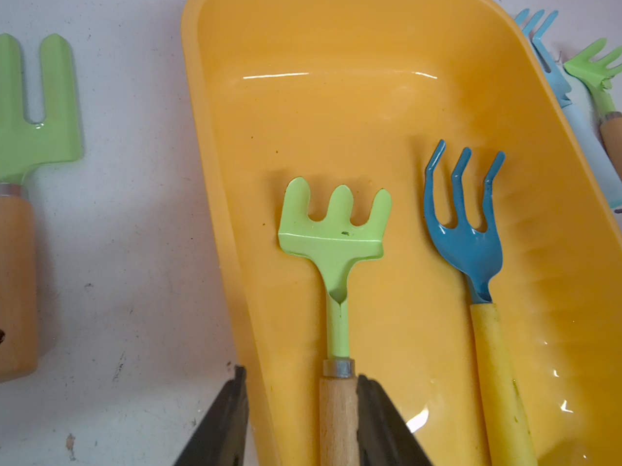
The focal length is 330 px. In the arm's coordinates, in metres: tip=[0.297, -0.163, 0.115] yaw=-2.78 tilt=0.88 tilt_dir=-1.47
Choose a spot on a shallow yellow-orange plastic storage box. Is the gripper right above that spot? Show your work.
Shallow yellow-orange plastic storage box: pixel (342, 67)
Going straight down, the gripper lands at: (271, 386)
Offset right in the image ≈ 0.063 m
Offset up in the image ≈ 0.212 m
Image right, in the arm's axes = (cos(yaw), sin(yaw)) = (cos(-2.78), sin(-2.78)) = (-0.935, -0.354)
Image up, in the arm's axes = (-sin(yaw), cos(yaw)) = (0.354, -0.935)
Move = offset right · image right + offset up · image up = 0.063 · (-0.935, -0.354) + 0.212 · (0.354, -0.935) = (0.016, -0.221) m
Goal = tip + move = (0.297, -0.163) + (0.016, -0.221) = (0.313, -0.384) m
Length of the move = √(0.016² + (-0.221)²) = 0.222 m
Lined up (within 0.02 m)? 0.222 ≥ 0.02, so no
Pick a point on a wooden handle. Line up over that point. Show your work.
Wooden handle: pixel (4, 317)
Going straight down, the gripper lands at: (271, 386)
Offset right in the image ≈ -0.110 m
Offset up in the image ≈ 0.025 m
Image right, in the arm's axes = (cos(yaw), sin(yaw)) = (cos(-2.78), sin(-2.78)) = (-0.935, -0.354)
Image up, in the arm's axes = (-sin(yaw), cos(yaw)) = (0.354, -0.935)
Move = offset right · image right + offset up · image up = -0.110 · (-0.935, -0.354) + 0.025 · (0.354, -0.935) = (0.112, 0.016) m
Goal = tip + move = (0.297, -0.163) + (0.112, 0.016) = (0.409, -0.147) m
Length of the move = √(0.112² + 0.016²) = 0.113 m
Lined up before moving (within 0.02 m)? 0.113 ≥ 0.02, so no
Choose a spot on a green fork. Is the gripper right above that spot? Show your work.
Green fork: pixel (1, 150)
Going straight down, the gripper lands at: (271, 386)
Offset right in the image ≈ -0.142 m
Offset up in the image ≈ 0.108 m
Image right, in the arm's axes = (cos(yaw), sin(yaw)) = (cos(-2.78), sin(-2.78)) = (-0.935, -0.354)
Image up, in the arm's axes = (-sin(yaw), cos(yaw)) = (0.354, -0.935)
Move = offset right · image right + offset up · image up = -0.142 · (-0.935, -0.354) + 0.108 · (0.354, -0.935) = (0.171, -0.051) m
Goal = tip + move = (0.297, -0.163) + (0.171, -0.051) = (0.468, -0.214) m
Length of the move = √(0.171² + (-0.051)²) = 0.178 m
Lined up (within 0.02 m)? 0.178 ≥ 0.02, so no
